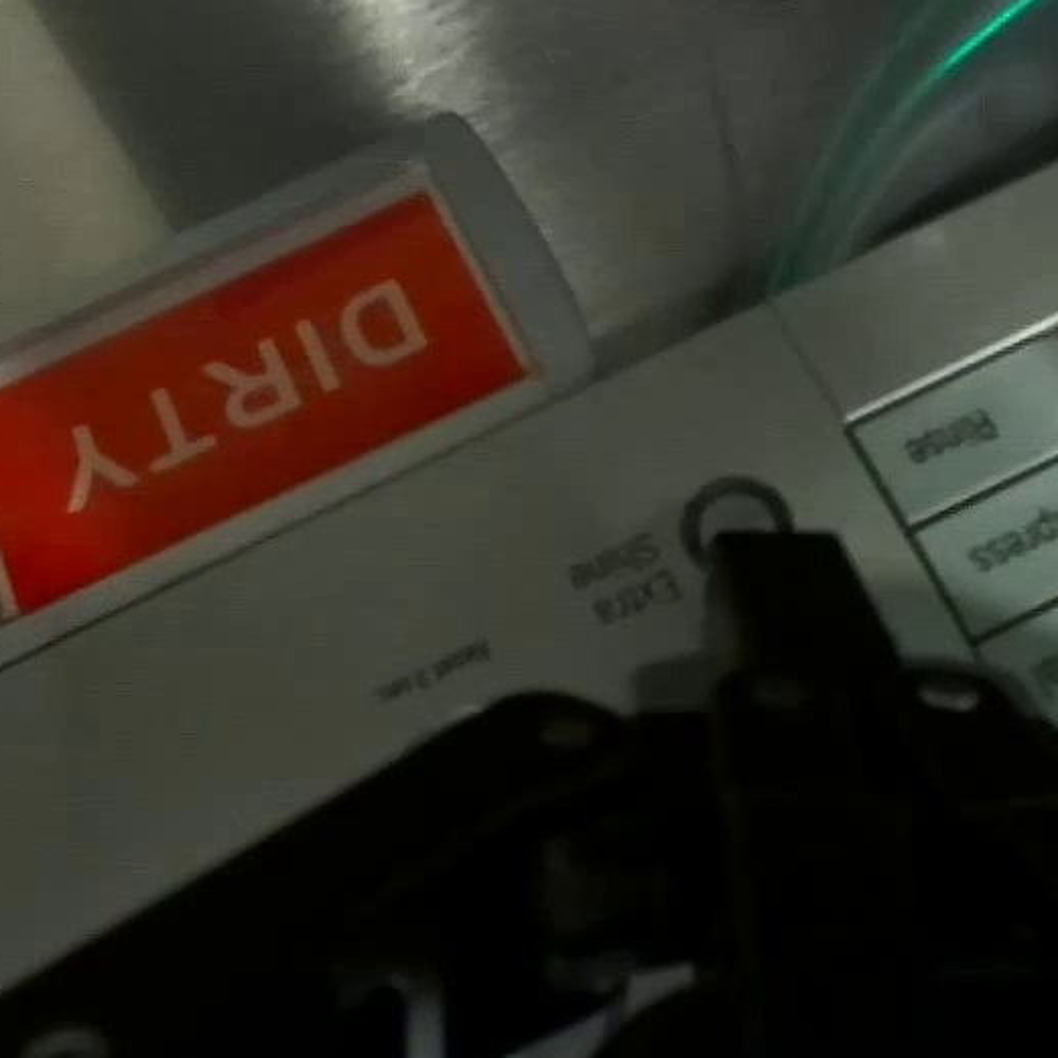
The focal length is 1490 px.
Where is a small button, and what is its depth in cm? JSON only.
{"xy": [1018, 411], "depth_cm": 18.1}
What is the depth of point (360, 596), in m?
0.18
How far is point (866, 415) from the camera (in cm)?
18.3
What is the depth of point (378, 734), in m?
0.18
